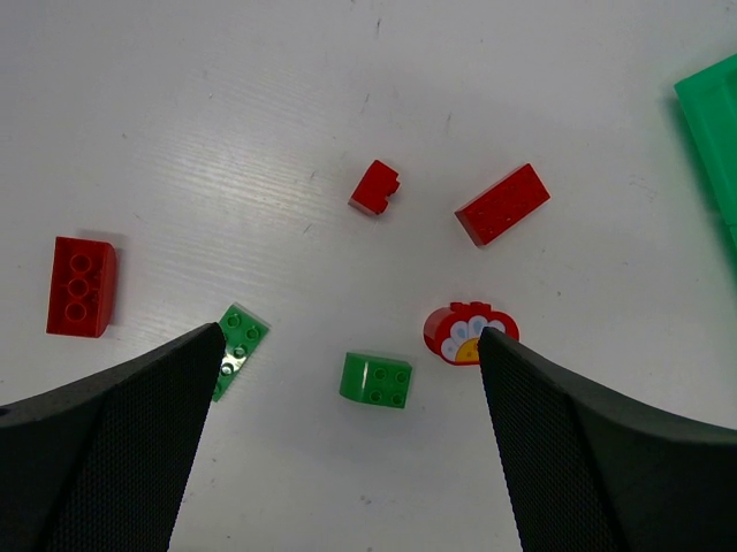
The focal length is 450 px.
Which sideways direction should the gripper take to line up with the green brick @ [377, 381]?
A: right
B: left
A: right
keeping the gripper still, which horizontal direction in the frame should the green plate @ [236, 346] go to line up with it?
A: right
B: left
A: right
